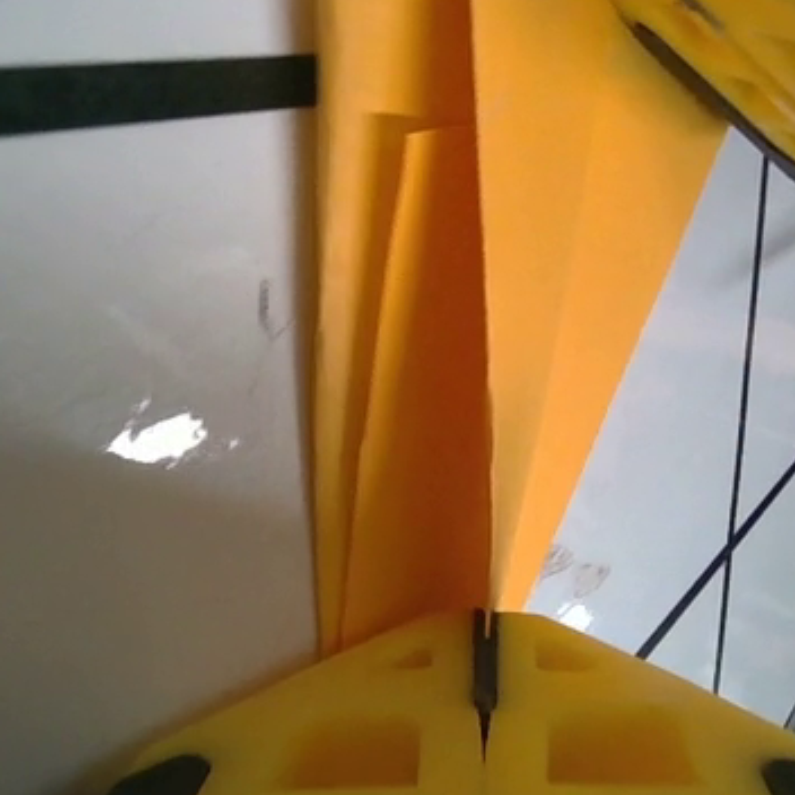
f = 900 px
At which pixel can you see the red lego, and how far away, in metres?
can't see any red lego
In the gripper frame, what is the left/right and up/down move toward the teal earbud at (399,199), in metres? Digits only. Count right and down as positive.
not visible
